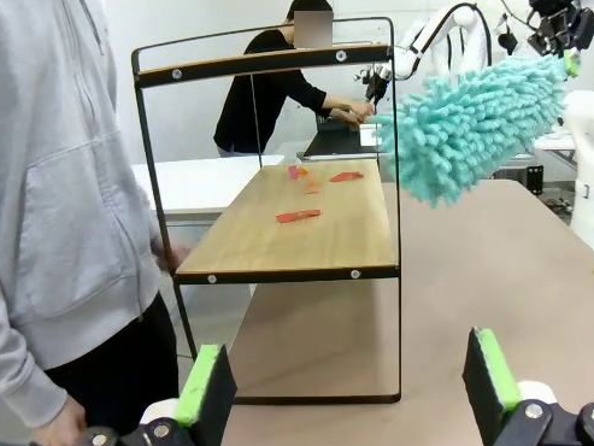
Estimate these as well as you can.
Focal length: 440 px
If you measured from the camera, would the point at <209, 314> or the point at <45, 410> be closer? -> The point at <45, 410>
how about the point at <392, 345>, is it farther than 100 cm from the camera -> No
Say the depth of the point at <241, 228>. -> 47.3 cm
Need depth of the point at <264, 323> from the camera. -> 58.1 cm
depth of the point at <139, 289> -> 55.4 cm
